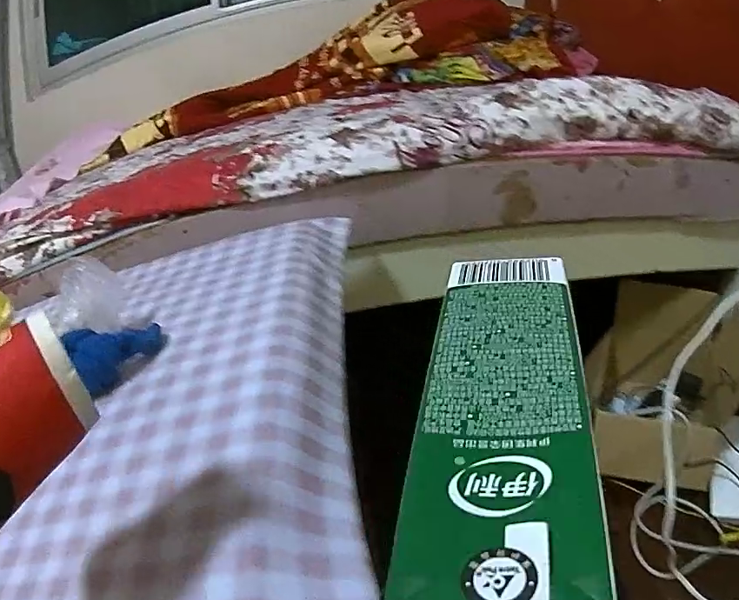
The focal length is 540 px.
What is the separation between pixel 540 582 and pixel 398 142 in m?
0.672

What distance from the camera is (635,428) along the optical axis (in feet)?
2.239

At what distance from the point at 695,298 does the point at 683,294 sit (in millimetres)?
23

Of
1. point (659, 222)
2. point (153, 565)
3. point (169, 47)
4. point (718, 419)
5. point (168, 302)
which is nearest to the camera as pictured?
point (153, 565)

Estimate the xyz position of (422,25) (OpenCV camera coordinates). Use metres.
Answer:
(0.094, -0.757, 1.325)

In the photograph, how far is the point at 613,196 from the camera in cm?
71.7

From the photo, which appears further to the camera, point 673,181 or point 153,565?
point 673,181

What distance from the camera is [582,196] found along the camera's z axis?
0.717m

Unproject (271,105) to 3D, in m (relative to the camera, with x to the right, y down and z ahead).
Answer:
(-0.294, -0.553, 1.431)

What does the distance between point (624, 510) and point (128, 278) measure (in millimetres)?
754

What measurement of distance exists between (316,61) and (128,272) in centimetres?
124.8

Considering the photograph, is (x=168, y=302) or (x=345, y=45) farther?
(x=345, y=45)

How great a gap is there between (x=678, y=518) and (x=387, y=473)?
0.455 meters

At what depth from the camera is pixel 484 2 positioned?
134.7cm

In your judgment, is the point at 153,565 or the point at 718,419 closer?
the point at 153,565

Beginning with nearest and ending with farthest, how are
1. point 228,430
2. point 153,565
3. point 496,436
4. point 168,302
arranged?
point 496,436, point 153,565, point 228,430, point 168,302

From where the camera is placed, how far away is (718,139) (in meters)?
0.666

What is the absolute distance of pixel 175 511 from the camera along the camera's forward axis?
246 millimetres

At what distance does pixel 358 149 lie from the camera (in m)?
0.695

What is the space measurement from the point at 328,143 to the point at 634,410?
2.053 feet

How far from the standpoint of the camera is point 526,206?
2.367 ft

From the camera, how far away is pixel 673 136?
0.685 meters

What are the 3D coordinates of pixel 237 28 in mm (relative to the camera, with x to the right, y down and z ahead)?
(-571, -1093, 1895)
